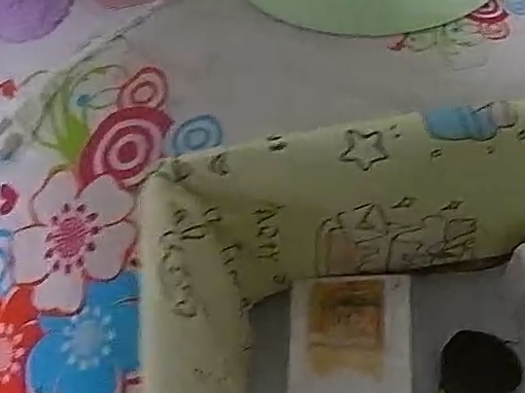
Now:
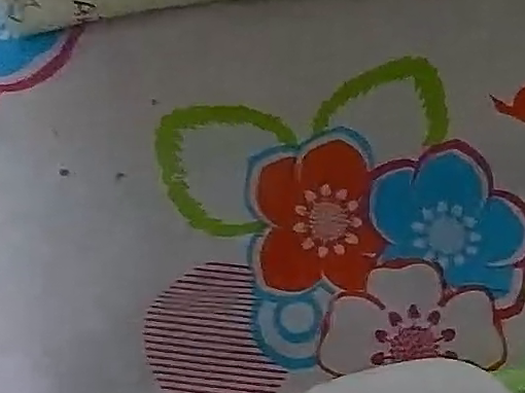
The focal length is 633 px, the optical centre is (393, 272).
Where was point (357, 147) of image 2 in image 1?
out of view
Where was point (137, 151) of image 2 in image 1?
out of view
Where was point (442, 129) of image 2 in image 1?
out of view
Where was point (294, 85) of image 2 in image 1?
out of view
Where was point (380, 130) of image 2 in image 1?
out of view
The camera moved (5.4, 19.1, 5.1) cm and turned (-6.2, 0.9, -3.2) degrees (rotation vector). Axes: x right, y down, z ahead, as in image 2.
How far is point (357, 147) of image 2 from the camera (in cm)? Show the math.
Same point in image 1: out of view, so can't triangulate
Depth by eye ≈ 15.5 cm
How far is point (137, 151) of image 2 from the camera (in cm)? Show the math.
Same point in image 1: out of view, so can't triangulate
Depth by eye ≈ 15.2 cm
